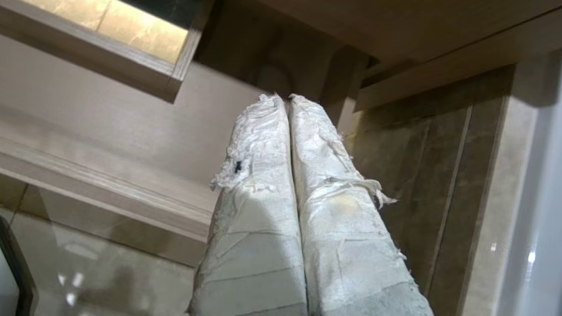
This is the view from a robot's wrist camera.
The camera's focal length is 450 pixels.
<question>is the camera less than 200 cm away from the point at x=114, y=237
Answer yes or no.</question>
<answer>yes</answer>
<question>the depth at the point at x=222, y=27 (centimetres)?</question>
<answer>about 75.9 cm</answer>
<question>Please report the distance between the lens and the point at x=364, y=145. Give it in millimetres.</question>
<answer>about 866 mm</answer>
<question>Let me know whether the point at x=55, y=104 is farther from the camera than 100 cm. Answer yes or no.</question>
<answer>no</answer>
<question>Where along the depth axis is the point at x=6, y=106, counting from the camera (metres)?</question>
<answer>about 0.623 m</answer>
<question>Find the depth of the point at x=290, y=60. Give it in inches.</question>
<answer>about 31.7 in</answer>
